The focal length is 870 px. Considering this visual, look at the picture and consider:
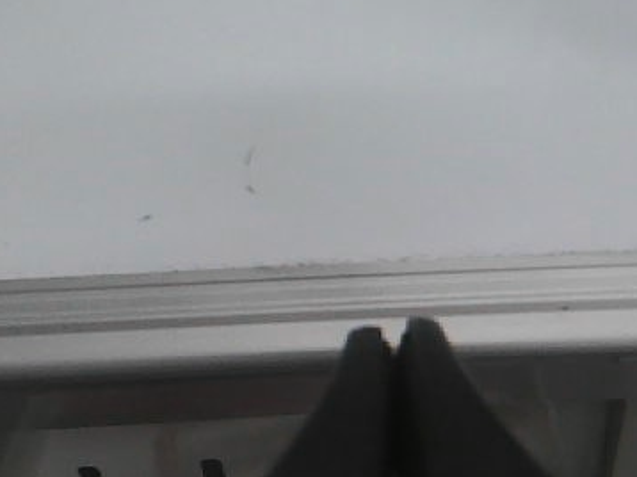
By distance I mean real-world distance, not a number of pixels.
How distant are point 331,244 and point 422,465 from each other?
0.319ft

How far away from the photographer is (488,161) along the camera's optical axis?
0.177 meters

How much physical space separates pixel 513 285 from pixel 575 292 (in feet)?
0.040

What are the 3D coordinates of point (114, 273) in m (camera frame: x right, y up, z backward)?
(-0.041, -0.007, -0.182)

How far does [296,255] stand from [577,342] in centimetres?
5.8

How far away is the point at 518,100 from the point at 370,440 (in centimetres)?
10.9

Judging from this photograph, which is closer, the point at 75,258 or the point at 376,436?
the point at 376,436

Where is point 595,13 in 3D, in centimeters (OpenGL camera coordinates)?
(5.9, 4.8, -17.8)

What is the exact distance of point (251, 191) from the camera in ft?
0.596

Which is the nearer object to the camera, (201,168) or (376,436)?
(376,436)

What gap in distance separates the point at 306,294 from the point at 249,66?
5.0 cm

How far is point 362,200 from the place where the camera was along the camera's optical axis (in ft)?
0.586

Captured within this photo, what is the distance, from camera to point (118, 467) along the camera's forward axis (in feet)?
1.044

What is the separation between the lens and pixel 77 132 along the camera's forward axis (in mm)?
187

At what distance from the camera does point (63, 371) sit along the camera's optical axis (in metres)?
0.182

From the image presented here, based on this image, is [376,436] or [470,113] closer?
[376,436]

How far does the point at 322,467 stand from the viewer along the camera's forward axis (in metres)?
0.082

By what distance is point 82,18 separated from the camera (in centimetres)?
19.0

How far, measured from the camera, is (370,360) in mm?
103

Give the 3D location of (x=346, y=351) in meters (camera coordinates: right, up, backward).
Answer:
(0.003, -0.013, -0.106)
